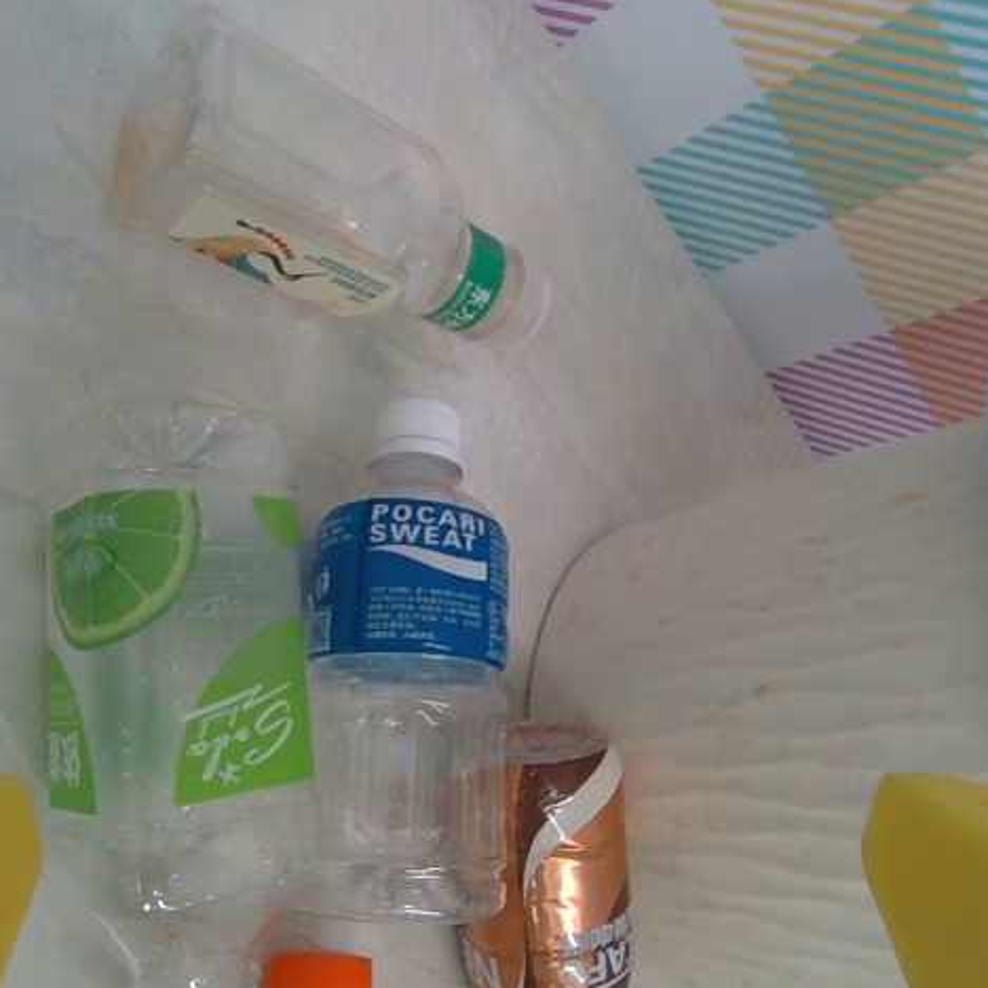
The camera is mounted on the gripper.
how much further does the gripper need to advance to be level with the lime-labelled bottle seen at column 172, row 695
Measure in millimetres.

I'd say 80 millimetres.

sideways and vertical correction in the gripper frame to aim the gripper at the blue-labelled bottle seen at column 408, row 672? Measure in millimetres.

Move 11 millimetres left and 75 millimetres down.

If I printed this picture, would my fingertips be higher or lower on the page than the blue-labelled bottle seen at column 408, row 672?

The fingertips are lower in the picture.

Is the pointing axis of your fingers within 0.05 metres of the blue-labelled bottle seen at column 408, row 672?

no

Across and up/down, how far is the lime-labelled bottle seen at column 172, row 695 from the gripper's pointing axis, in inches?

Move 2.4 inches left and 1.9 inches down.

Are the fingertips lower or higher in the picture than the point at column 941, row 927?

The fingertips are higher in the picture.

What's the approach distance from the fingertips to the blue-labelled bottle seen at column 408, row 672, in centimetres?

Around 12.5 centimetres to go.

